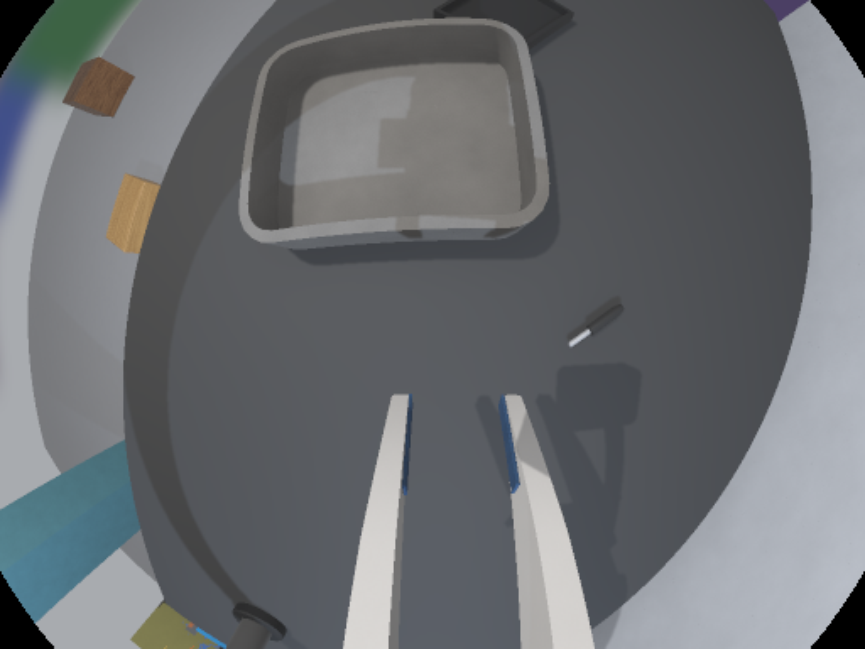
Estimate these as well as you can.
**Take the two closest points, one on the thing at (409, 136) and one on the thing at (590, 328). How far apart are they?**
79 millimeters

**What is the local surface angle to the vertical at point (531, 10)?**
90 degrees

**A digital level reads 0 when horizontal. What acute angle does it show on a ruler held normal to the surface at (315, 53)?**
0 degrees

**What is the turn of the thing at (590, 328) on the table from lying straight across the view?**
33 degrees

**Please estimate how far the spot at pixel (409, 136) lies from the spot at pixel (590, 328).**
179 millimeters

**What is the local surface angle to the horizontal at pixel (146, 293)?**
0 degrees

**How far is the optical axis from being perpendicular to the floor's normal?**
82 degrees

